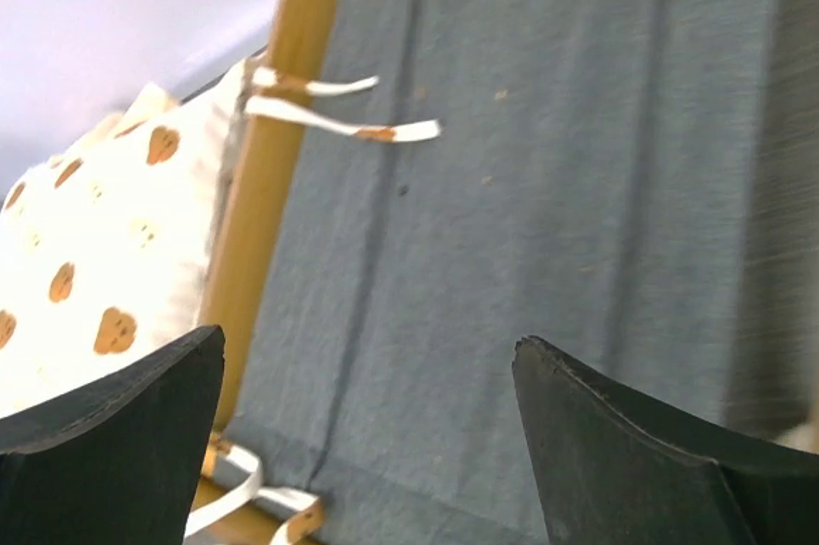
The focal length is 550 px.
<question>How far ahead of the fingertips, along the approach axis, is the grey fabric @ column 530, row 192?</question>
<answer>About 5.6 inches.</answer>
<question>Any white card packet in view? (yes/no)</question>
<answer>No.</answer>
